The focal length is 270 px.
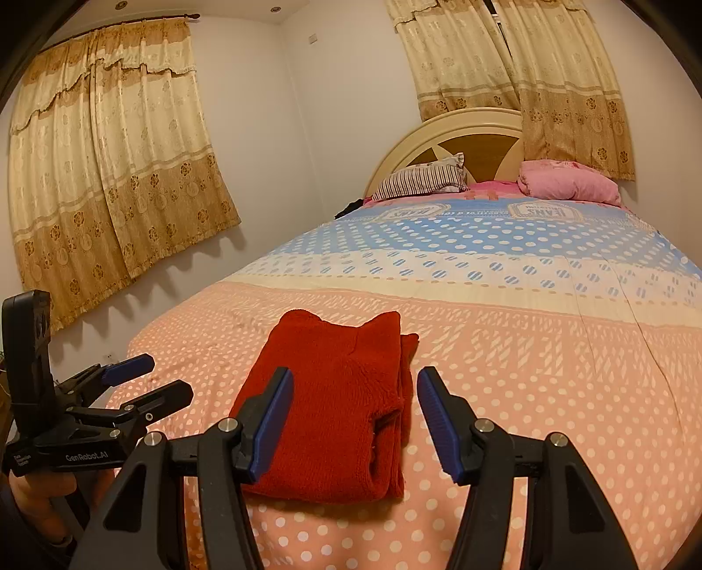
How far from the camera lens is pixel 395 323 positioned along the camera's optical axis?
325 mm

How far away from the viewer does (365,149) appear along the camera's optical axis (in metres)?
1.924

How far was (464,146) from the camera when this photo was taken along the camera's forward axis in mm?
1484

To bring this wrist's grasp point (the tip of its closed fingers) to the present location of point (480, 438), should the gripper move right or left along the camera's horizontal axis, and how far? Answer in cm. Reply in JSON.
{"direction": "right", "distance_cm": 3.9}

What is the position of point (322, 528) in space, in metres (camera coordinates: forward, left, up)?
(0.163, 0.026, -0.189)

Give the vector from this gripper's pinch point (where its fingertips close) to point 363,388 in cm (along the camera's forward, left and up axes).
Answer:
(9.6, -0.7, -3.9)

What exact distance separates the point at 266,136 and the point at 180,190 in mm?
891

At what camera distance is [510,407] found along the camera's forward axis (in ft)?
0.721

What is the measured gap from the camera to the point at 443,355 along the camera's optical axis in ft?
1.055

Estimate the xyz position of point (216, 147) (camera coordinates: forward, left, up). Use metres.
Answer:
(1.486, 0.952, 1.073)

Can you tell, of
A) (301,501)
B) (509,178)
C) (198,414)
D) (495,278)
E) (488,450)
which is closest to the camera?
(488,450)

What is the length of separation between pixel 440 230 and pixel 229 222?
143.4 centimetres

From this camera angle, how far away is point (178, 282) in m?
1.443

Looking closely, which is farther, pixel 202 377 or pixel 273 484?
pixel 202 377

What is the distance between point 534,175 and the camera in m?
1.023

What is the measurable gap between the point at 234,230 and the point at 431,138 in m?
1.535

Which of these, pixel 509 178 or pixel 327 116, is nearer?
pixel 509 178

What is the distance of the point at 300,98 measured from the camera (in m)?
1.949

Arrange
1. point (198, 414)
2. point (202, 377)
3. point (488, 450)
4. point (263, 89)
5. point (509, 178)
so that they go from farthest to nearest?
point (263, 89) > point (509, 178) > point (202, 377) > point (198, 414) > point (488, 450)

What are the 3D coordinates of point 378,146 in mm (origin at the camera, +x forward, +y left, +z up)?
(1852, -201, 1212)

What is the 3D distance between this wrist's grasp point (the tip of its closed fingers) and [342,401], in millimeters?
99

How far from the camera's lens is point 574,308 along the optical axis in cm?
32.1

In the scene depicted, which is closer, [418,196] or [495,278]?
[495,278]

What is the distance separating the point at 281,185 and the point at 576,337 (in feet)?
7.181

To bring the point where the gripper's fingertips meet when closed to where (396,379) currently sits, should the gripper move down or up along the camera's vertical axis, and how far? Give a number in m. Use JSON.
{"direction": "down", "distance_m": 0.033}

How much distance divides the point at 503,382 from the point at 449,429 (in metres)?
0.225

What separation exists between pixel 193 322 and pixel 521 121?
6.467ft
